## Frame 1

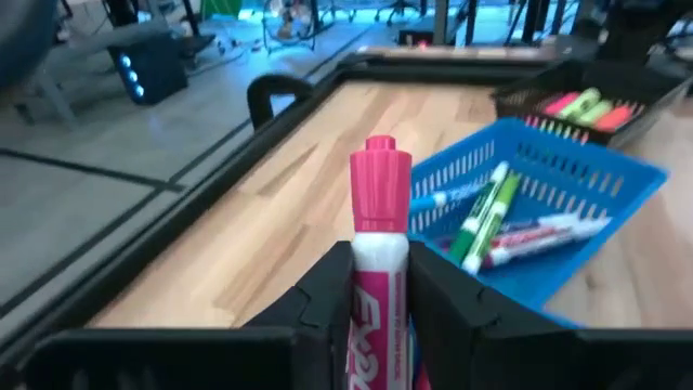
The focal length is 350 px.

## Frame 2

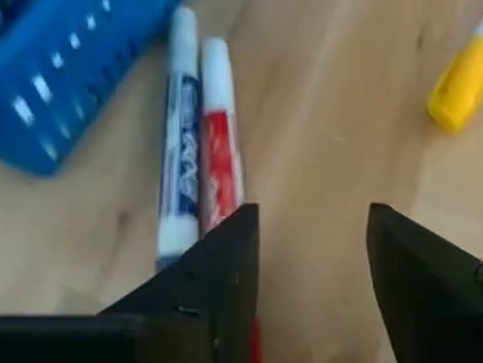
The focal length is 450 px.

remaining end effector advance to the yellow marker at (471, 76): 5.0 cm
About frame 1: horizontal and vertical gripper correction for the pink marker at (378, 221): left by 0.2 cm and up by 1.8 cm
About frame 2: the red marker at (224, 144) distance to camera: 13.5 cm
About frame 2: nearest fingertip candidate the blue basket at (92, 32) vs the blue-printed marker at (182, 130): the blue-printed marker
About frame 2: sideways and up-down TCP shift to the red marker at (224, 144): left by 2.5 cm and up by 1.0 cm
